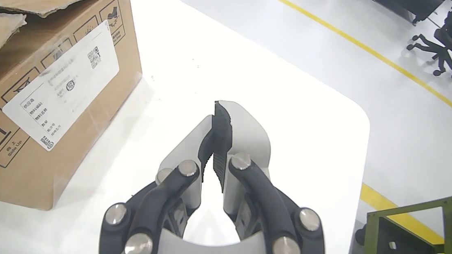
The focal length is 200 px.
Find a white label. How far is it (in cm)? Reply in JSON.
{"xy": [52, 101], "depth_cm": 17.7}
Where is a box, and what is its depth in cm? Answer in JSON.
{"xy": [50, 43], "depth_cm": 15.4}
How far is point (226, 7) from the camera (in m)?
1.640
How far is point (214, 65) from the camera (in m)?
0.399
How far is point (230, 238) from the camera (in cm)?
24.9
